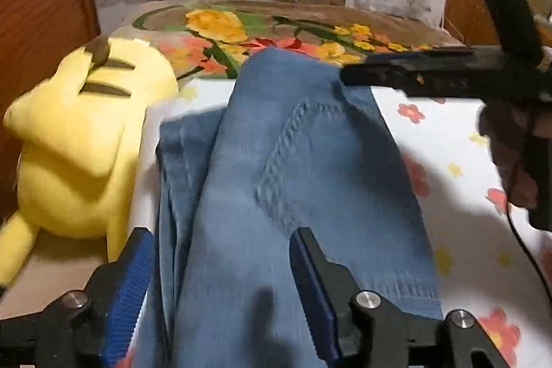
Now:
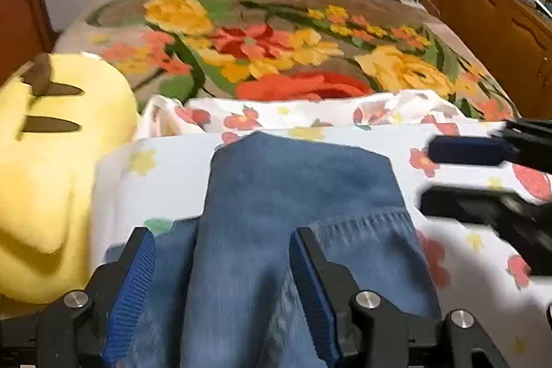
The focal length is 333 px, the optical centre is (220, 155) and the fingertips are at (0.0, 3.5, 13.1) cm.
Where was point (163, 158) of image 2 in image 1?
[203, 91]
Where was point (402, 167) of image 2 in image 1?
[391, 116]
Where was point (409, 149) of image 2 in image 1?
[398, 103]
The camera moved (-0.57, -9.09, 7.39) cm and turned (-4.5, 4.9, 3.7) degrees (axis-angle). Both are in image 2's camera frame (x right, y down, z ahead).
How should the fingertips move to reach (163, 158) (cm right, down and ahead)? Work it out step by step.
Same point in image 1: (203, 91)
Lens distortion: small
Corrected for the turn = (203, 91) rotated by (4.5, -4.9, -3.7) degrees = (169, 65)
Parallax in y = 65 - 158 = -93 px
Pixels from centre = 65 - 155 = -90 px
Depth = (focal length * move down - pixels from centre * move ahead) / parallax = (333 * (-9.09) - (-90) * 7.39) / (-93) = (-3026.97 - (-665.1)) / (-93) = -2361.87 / (-93) = 25.4 cm
Right of the camera = (x - centre x) * depth / focal length = (163 - 220) * 25.4 / 333 = -4.3 cm
Down from the camera = (y - centre y) * depth / focal length = (158 - 155) * 25.4 / 333 = 0.2 cm
Offset = (right, down, depth) - fingertips = (-4.3, 0.2, 25.4) - (0.0, 3.5, 13.1) = (-4.3, -3.3, 12.3) cm
Between the fingers? no
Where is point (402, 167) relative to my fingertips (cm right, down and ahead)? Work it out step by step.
Same point in image 1: (391, 116)
Lens distortion: too large to triangulate
Depth ≈ 24.8 cm
Right of the camera ≈ 15.2 cm
Down from the camera ≈ 1.0 cm
Offset = (right, down, depth) - fingertips = (15.2, 1.0, 24.8) - (0.0, 3.5, 13.1) = (15.2, -2.5, 11.7) cm
Between the fingers? no
